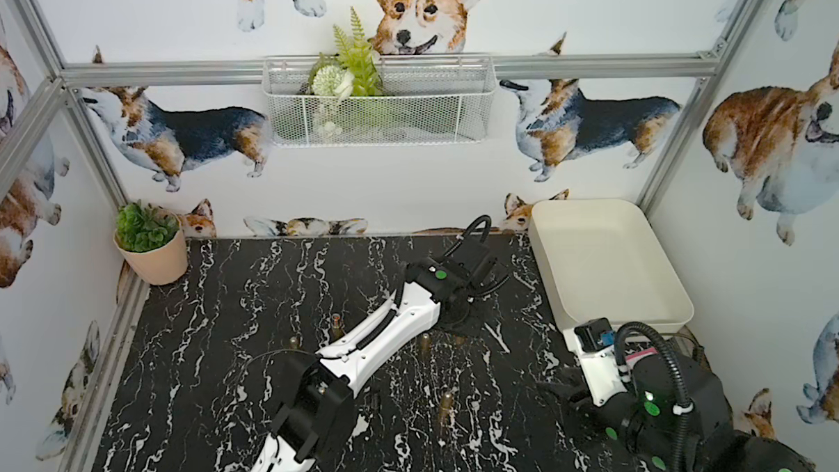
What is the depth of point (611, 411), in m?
0.57
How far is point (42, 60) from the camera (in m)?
0.90
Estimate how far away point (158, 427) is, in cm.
93.9
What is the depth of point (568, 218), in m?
1.20
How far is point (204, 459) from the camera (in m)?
0.90
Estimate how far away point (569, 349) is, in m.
0.61
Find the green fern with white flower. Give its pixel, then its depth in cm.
(355, 71), 83.2 cm
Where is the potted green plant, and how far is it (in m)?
(150, 236), 1.054 m
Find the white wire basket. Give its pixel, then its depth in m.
(357, 99), 0.857 m
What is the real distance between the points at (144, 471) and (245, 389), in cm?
21.6
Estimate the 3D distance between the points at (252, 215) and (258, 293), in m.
0.21
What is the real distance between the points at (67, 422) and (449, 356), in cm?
73.3
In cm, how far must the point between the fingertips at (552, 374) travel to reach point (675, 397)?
22.0
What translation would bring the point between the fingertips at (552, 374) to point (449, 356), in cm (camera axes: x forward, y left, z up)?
33.7, 8.3, -2.4
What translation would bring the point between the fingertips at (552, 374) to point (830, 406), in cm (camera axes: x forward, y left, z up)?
7.4, -43.5, -6.0
